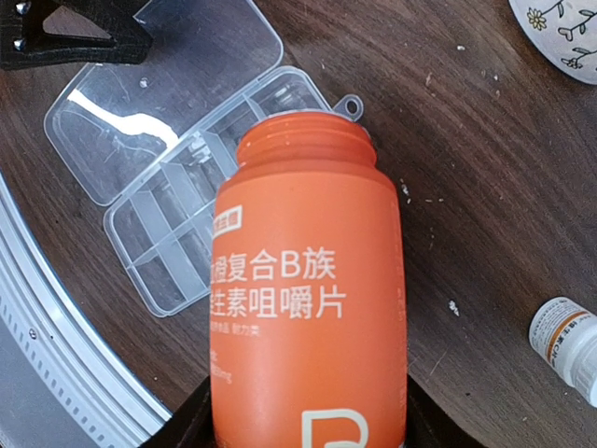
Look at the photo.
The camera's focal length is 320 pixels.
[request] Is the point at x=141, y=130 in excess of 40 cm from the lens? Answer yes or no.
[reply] No
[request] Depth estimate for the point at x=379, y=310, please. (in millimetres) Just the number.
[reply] 62
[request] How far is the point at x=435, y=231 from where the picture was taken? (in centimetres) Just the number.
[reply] 13.5
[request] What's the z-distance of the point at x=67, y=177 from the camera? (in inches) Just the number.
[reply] 6.8
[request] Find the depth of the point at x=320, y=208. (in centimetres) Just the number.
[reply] 6.4
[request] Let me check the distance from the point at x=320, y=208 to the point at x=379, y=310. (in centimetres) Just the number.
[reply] 2.4
